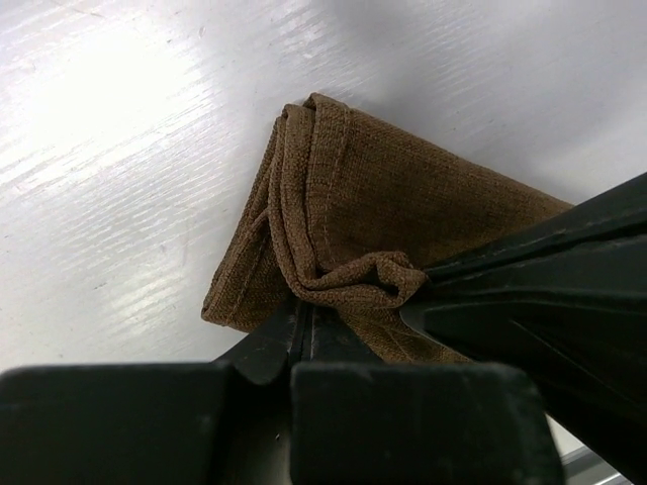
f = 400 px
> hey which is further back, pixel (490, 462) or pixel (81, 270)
pixel (81, 270)
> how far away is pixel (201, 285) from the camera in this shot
5.9 inches
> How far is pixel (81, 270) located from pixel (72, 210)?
0.9 inches
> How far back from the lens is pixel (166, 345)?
6.1 inches
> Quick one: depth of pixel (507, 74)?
5.5 inches
